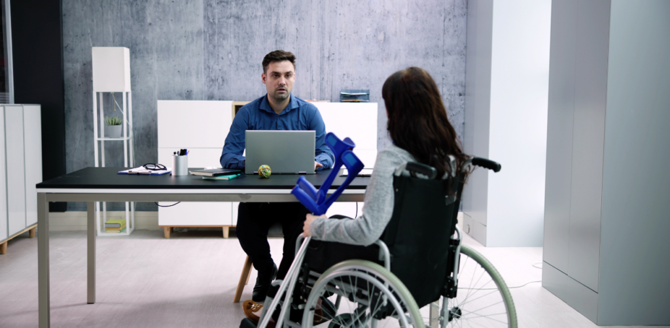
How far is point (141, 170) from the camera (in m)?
2.494
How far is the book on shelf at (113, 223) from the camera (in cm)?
439.1
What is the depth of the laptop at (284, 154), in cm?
244.3
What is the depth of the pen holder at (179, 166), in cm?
244.5
